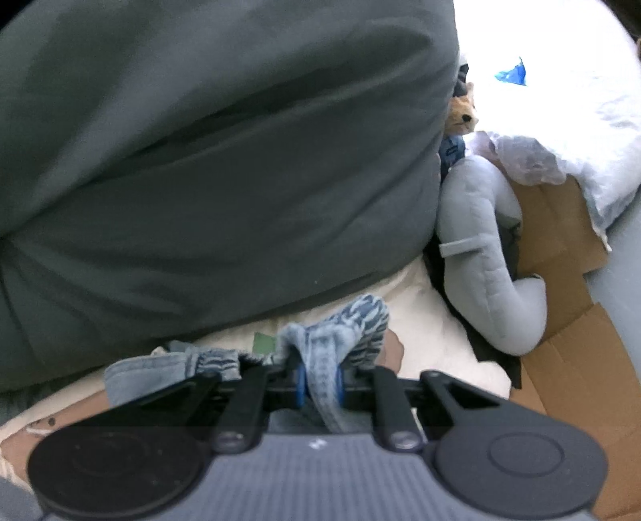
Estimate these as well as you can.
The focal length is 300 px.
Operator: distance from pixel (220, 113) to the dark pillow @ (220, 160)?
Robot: 0.032 m
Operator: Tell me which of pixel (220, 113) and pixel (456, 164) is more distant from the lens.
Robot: pixel (456, 164)
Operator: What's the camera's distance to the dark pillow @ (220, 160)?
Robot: 0.176 m
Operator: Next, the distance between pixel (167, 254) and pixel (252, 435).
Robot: 0.181 m
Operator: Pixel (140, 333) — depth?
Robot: 0.241 m
